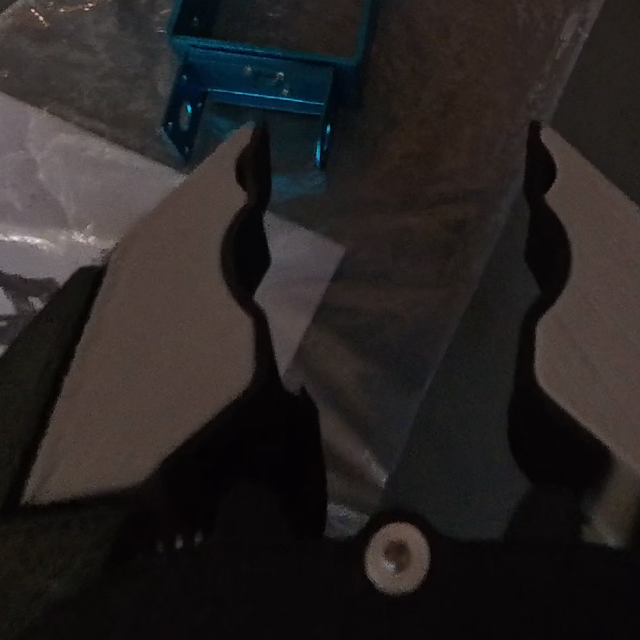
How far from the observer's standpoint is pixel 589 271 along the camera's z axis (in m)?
0.08

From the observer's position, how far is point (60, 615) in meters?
0.06

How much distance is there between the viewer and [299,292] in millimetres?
168

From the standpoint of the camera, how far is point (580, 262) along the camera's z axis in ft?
0.28

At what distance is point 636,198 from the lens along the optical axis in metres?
0.16
